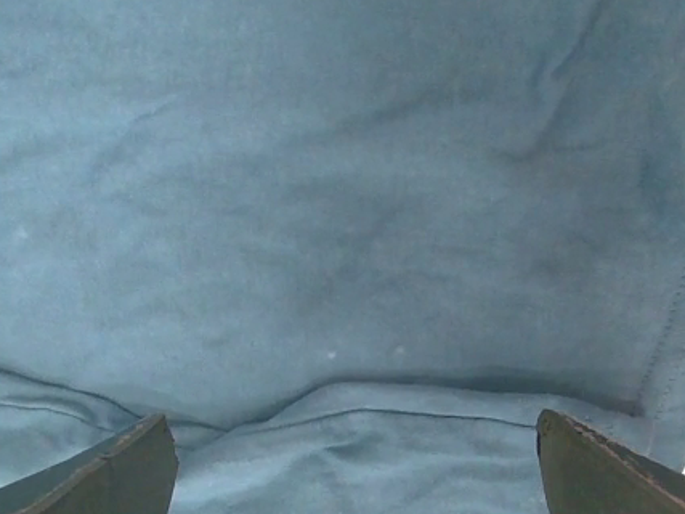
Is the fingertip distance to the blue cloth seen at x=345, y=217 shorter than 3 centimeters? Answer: no
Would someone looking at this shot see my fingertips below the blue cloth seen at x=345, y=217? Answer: yes
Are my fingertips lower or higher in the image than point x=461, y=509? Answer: higher
